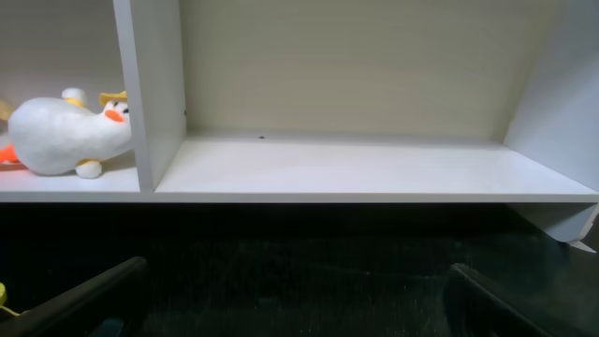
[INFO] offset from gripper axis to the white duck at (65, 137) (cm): left 22.6, down 3.5
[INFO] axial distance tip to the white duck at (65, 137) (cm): 19.4
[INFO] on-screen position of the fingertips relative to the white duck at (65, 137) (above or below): below
